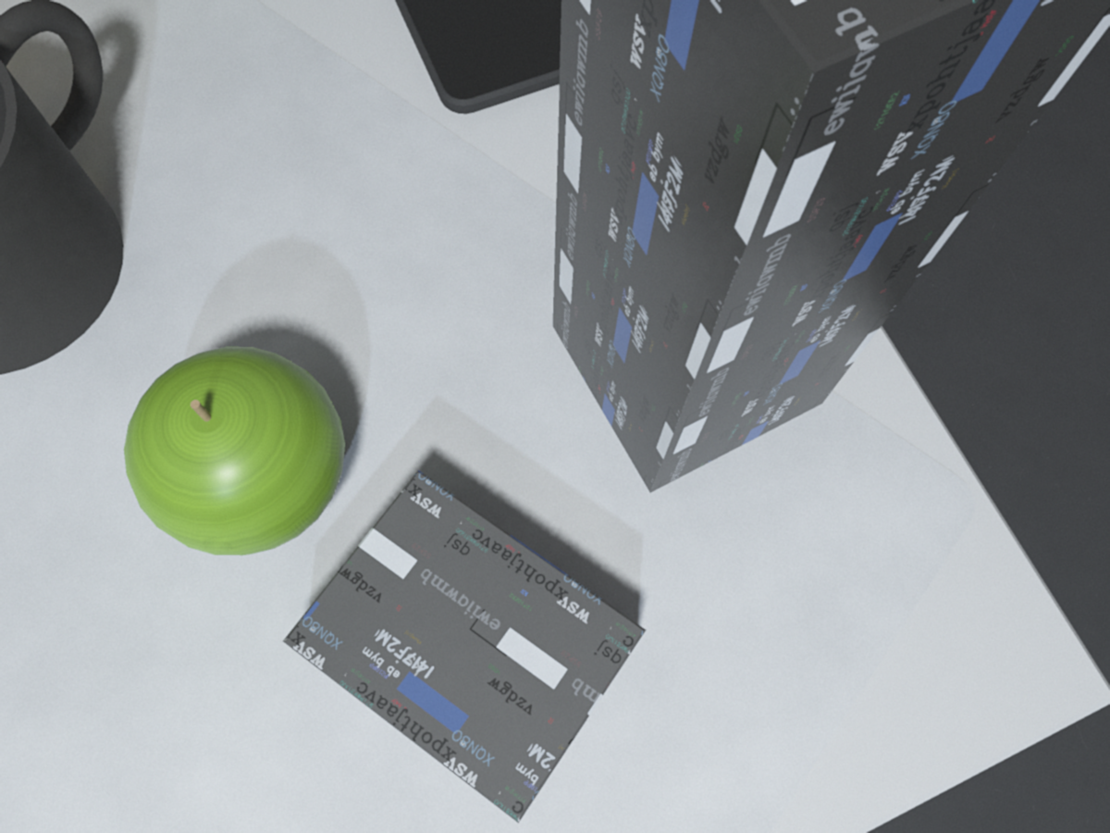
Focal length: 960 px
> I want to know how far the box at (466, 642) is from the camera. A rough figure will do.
280 mm
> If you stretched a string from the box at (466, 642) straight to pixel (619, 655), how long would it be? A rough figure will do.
45 mm
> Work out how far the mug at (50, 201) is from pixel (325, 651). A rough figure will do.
166 mm
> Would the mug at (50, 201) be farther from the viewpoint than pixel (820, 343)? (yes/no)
Yes
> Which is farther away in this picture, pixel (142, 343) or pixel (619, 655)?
Pixel (142, 343)
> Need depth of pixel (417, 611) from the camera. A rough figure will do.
283 mm
